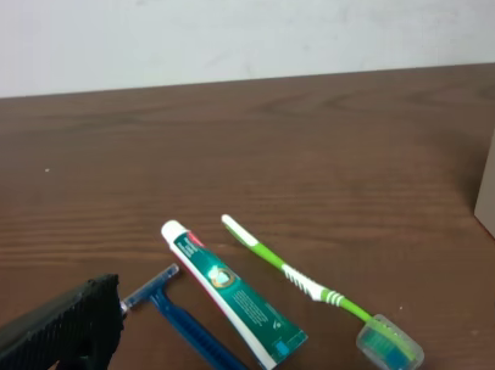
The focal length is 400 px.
Q: In the direction the gripper is pointing, how far off is the green toothbrush? (Unit: inches) Leave out the unit.
A: 3.5
Q: Is it an upward or downward move in the gripper's image to point at the green toothbrush?
A: down
Q: What is the two-direction offset between the gripper axis and the teal toothpaste tube? (Unit: inches) Leave out the unit. Positive means right and up.
A: [-0.7, -5.6]
Q: how far forward must the claw go to be level with the teal toothpaste tube
(Unit: inches) Leave out the unit.
A: 4.0
Q: To center the gripper on the green toothbrush, go left or right?
A: right
